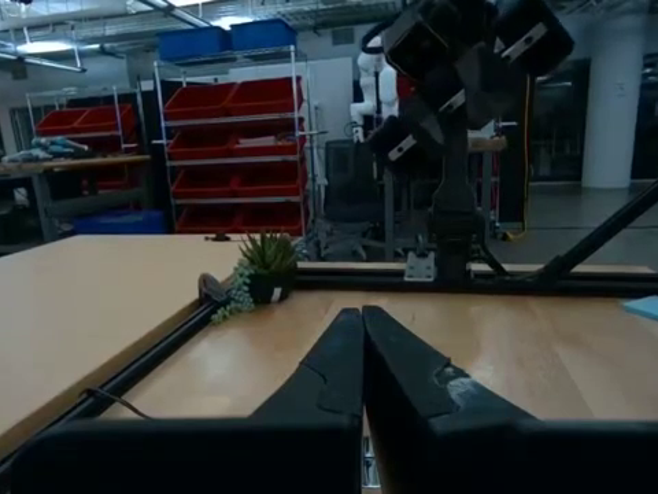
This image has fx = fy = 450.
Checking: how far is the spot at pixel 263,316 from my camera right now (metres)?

0.660

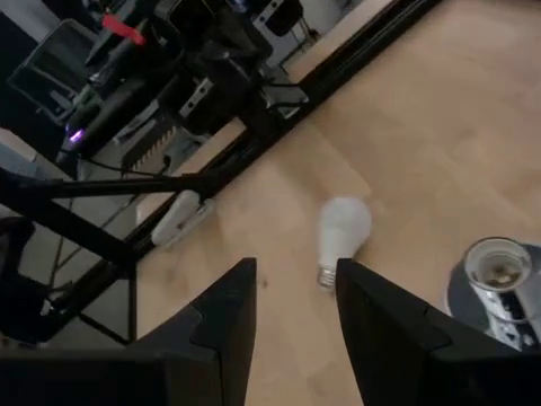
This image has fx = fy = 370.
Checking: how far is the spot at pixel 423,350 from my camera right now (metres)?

0.061

